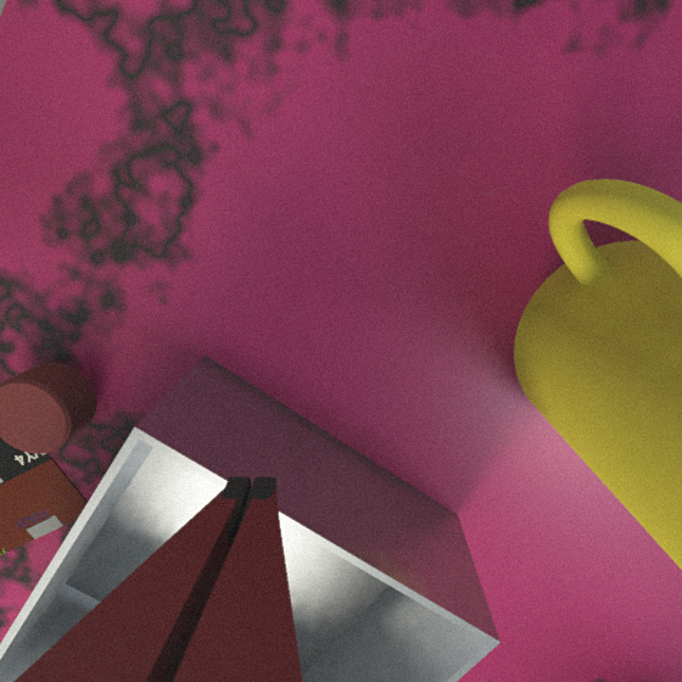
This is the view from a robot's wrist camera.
Input: how far past the bin located at (x=313, y=502) is the cylinder located at (x=45, y=407), depth-wise
Output: 25 millimetres
Input: How far from the camera would you say pixel (x=105, y=420) is?
Output: 198 millimetres
Input: Tell me the distance between the camera and pixel (x=379, y=83).
Output: 155 millimetres
Input: Quick one: depth of pixel (x=462, y=575)?
Output: 167 millimetres
Input: I want to know how far the cylinder located at (x=45, y=407) is from pixel (x=105, y=420).
Output: 29 millimetres
Input: How far is the bin located at (x=313, y=502) from pixel (x=462, y=575)?
Output: 68 millimetres
Input: distance from camera to pixel (x=436, y=239)?
Output: 170 millimetres
